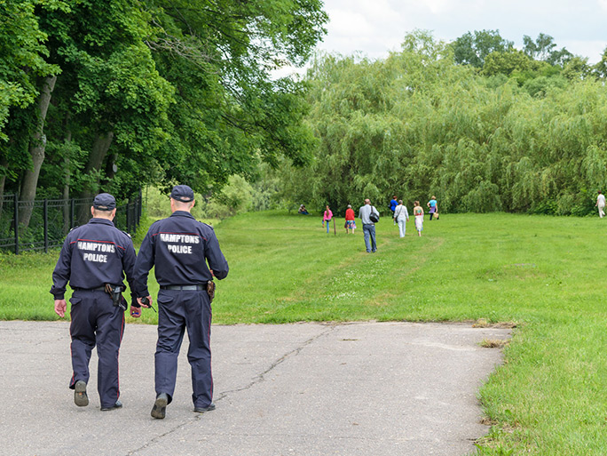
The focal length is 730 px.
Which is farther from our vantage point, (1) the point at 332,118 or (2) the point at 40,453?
(1) the point at 332,118

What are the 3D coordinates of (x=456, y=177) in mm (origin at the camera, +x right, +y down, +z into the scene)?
(9784, -3234, 46942)

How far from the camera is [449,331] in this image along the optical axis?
9860 mm

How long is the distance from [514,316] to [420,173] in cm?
3992

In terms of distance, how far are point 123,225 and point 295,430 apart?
1157 inches

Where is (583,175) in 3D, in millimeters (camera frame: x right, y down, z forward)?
(16139, -3019, 42448)

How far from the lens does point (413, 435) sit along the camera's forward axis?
5118 millimetres

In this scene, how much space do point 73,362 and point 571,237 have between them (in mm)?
24980

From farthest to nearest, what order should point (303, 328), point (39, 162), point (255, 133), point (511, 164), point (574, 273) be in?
point (511, 164)
point (255, 133)
point (39, 162)
point (574, 273)
point (303, 328)

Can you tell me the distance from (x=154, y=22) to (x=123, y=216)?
1213 centimetres

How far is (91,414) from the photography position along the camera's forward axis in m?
5.83

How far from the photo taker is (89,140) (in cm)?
2749

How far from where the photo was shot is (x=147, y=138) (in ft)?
71.1

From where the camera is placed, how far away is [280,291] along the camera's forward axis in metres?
15.9

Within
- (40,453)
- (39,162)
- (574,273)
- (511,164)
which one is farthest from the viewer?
(511,164)

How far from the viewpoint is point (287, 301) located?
1420 centimetres

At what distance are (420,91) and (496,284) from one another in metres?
46.4

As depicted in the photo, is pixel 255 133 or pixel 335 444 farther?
pixel 255 133

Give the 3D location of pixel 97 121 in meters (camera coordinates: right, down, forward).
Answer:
(-6.32, -3.26, 22.32)

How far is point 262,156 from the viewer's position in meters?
31.3

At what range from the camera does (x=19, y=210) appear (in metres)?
22.0

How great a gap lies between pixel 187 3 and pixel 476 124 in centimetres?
2675

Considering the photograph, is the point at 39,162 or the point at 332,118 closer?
the point at 39,162
